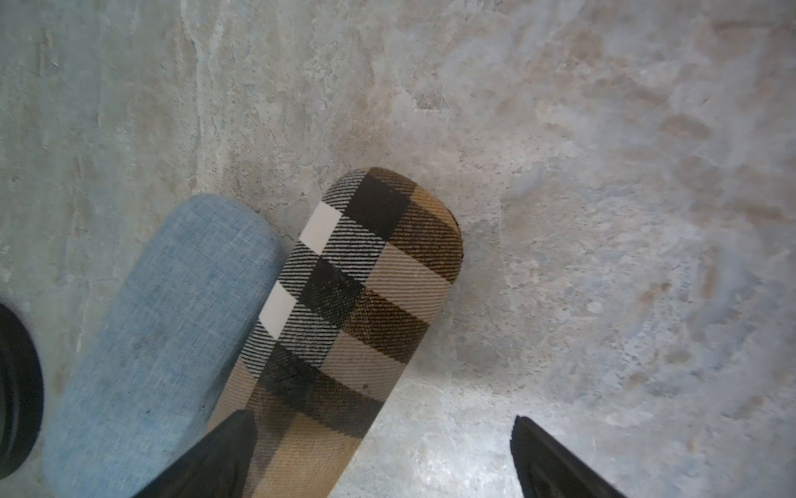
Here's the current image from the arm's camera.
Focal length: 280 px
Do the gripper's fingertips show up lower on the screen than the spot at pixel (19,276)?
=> Yes
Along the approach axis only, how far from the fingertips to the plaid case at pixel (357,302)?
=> Approx. 1.8 centimeters
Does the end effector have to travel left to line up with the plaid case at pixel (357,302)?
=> Yes
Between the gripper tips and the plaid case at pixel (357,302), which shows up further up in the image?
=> The plaid case at pixel (357,302)
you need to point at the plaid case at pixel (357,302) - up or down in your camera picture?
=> Up
